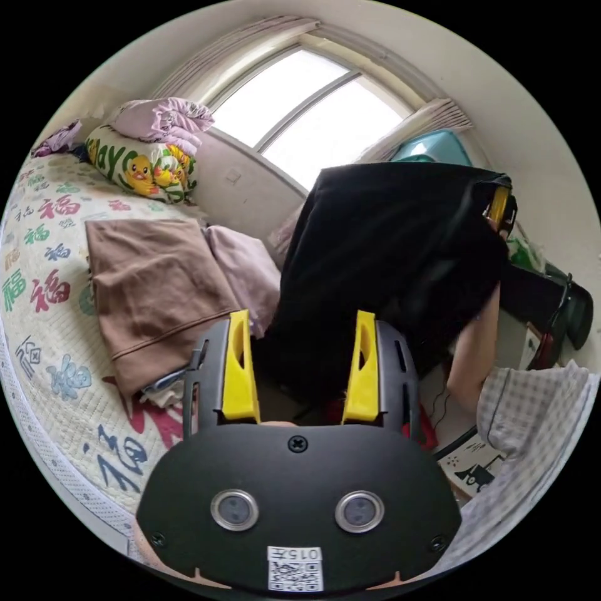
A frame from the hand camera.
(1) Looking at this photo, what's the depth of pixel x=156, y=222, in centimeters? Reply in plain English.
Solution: Pixel x=156, y=222 lies at roughly 32.2 centimeters from the camera.
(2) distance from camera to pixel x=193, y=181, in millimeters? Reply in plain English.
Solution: Along the camera's viewing axis, pixel x=193, y=181 is 991 millimeters out.
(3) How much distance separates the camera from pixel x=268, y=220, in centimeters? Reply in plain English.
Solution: The estimated depth of pixel x=268, y=220 from the camera is 123.2 centimeters.
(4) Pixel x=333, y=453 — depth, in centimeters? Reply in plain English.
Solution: The camera sees pixel x=333, y=453 at a depth of 4.2 centimeters.
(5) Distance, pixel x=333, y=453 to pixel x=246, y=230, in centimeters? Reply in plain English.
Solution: The distance from pixel x=333, y=453 to pixel x=246, y=230 is 143.2 centimeters.
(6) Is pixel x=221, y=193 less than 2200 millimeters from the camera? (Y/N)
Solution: Y
